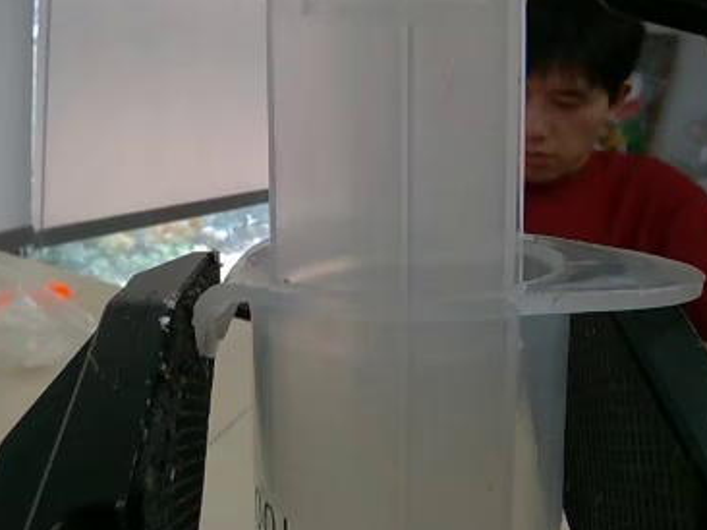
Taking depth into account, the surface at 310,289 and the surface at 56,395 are 0.027 m apart.
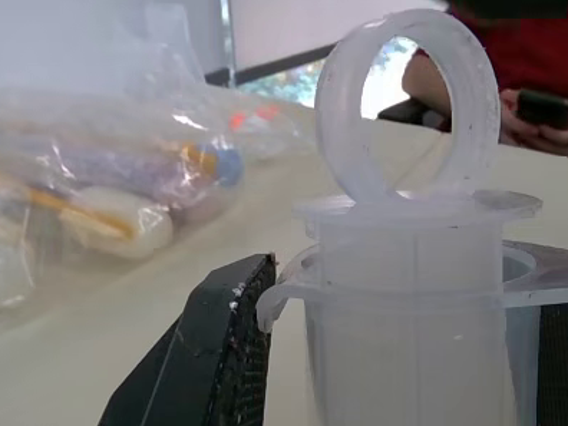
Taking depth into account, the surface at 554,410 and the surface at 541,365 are 0.007 m apart.
